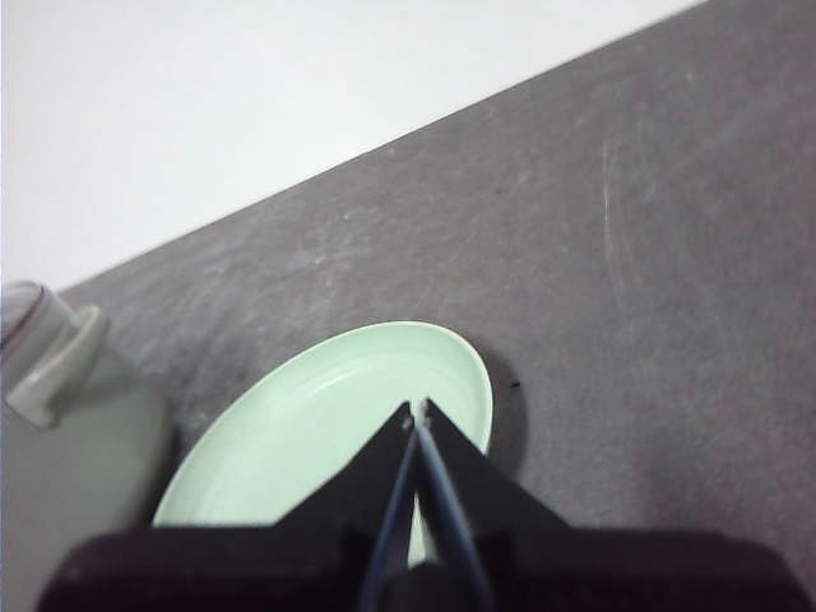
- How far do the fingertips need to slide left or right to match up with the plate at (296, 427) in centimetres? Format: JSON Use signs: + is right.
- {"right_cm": -7.6}
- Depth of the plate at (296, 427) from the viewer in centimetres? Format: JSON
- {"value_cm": 36.1}
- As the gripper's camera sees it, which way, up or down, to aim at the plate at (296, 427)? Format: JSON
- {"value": "down"}
